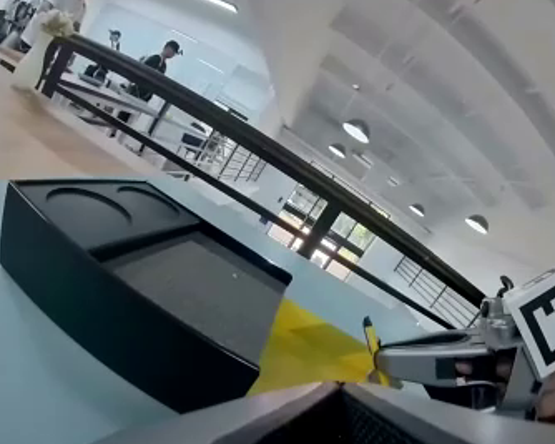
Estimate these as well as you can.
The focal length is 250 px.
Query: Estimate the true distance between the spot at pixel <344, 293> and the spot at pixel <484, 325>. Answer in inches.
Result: 20.9 in or so.
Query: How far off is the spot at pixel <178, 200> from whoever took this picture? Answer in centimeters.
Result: It's about 62.0 cm away.
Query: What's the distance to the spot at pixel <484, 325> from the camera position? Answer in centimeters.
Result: 16.2 cm or so.
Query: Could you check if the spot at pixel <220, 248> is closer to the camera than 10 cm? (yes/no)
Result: no
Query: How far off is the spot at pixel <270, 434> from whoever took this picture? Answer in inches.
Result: I'd say 2.3 in.
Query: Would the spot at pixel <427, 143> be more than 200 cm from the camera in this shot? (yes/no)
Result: yes
